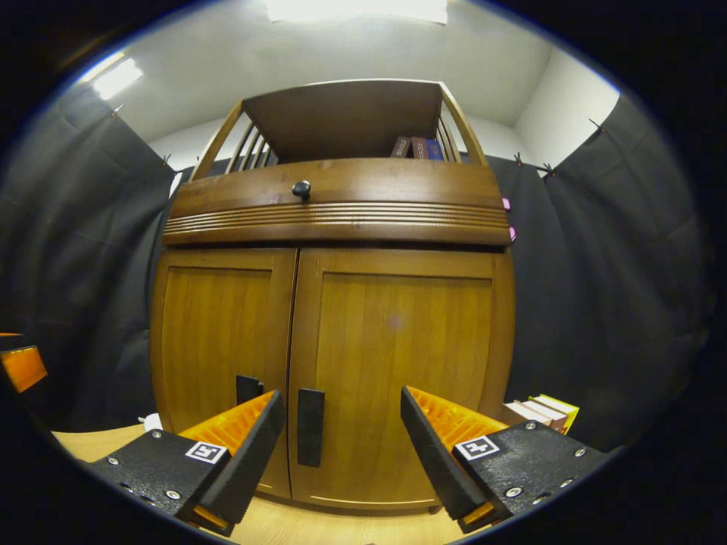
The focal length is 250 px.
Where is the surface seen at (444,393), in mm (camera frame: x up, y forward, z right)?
(-170, 256, 105)

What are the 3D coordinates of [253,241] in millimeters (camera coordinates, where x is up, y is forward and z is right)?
(52, 324, -159)

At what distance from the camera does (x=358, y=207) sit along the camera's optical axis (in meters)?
0.317

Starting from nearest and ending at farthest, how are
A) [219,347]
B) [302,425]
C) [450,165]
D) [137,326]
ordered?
[302,425] → [219,347] → [450,165] → [137,326]

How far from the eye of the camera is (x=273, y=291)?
31.0 centimetres

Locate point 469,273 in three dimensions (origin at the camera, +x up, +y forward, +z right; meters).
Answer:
(-0.001, 0.287, 0.136)

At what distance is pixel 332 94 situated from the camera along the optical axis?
0.505 m

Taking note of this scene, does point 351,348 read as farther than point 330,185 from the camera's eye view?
No

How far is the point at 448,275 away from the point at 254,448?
0.279m

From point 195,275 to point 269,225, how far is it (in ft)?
0.530

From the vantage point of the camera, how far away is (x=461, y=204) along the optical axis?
30.6 centimetres

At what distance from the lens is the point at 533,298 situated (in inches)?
30.72

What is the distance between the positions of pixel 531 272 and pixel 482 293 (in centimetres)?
74.7

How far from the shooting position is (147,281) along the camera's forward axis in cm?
78.5

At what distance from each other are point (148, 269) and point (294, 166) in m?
1.011

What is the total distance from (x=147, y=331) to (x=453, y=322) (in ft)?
3.853

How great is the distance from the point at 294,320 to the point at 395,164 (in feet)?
0.975

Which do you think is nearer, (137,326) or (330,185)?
(330,185)

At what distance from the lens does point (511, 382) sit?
27.79 inches

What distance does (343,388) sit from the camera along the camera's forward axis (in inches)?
10.63

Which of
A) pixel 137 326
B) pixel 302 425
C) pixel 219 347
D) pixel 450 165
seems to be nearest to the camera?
pixel 302 425

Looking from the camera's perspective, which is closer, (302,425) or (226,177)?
(302,425)

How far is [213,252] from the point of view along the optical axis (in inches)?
12.89
